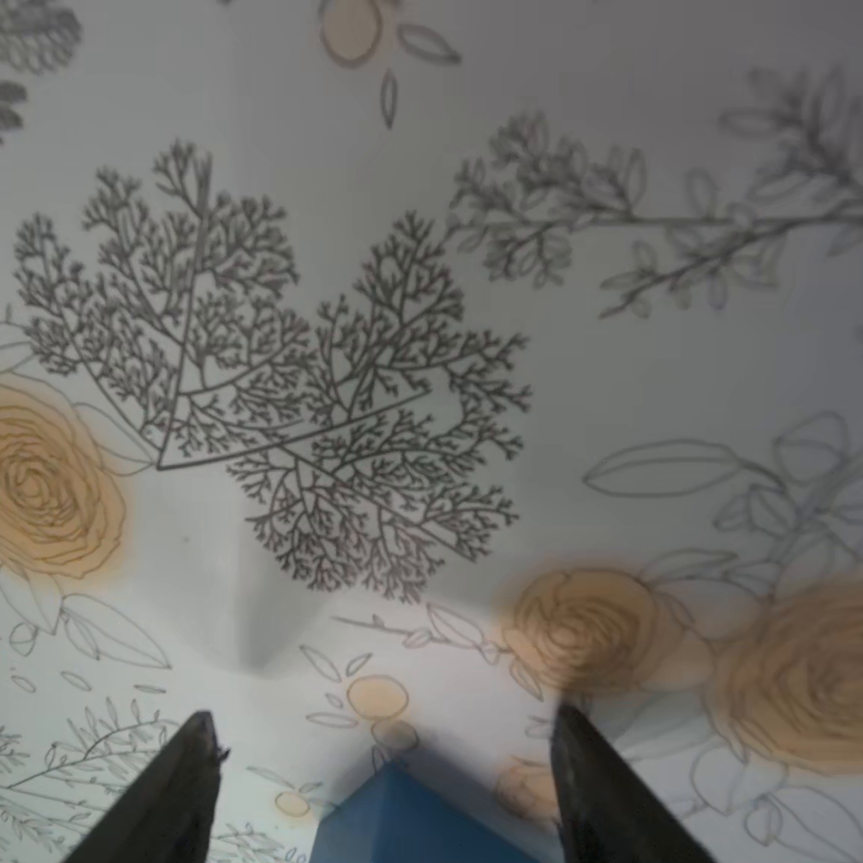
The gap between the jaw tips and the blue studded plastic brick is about 1.9 centimetres.
